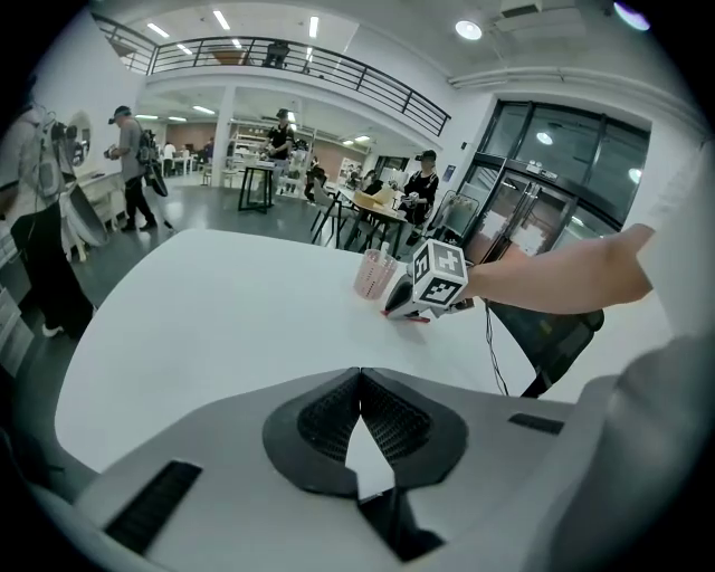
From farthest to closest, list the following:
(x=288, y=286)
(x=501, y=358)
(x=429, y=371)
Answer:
(x=501, y=358), (x=288, y=286), (x=429, y=371)

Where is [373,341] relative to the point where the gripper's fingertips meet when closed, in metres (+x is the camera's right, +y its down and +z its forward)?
(0.021, 0.060, 0.221)

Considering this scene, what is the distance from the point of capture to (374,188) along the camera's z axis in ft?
11.433

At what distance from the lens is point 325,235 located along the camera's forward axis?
2602 millimetres

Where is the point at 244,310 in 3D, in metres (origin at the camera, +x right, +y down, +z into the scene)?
(-0.214, 0.046, 0.277)

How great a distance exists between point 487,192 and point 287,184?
16.185 feet

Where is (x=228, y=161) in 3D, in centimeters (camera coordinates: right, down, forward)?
(-304.0, -287.5, 280.9)

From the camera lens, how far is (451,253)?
0.239m

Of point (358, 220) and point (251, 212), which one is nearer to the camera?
point (358, 220)

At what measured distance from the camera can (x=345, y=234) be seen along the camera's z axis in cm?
289.8

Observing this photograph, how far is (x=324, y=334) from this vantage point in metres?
0.304

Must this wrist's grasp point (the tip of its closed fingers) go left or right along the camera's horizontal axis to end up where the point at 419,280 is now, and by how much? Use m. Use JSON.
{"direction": "right", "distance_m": 0.083}

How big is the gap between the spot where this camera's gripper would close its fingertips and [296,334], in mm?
212

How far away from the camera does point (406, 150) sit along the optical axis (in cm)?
444.3

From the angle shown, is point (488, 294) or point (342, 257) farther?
point (342, 257)

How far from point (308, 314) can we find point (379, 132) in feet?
18.760

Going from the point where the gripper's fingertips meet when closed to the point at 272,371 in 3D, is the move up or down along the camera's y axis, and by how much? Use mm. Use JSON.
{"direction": "down", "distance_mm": 74}

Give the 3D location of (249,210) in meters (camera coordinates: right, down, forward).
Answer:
(-1.864, -1.267, 2.446)

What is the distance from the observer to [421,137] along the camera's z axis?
141.03 inches

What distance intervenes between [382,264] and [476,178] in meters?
4.870

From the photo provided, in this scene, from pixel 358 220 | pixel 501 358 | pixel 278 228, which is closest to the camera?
pixel 501 358

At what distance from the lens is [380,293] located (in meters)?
0.439

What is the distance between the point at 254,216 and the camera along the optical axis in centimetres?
234.1

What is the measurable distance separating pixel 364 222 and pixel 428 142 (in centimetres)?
397.3

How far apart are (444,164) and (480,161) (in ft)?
3.374

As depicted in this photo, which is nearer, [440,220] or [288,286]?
[288,286]

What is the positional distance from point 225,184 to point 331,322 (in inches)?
192.83
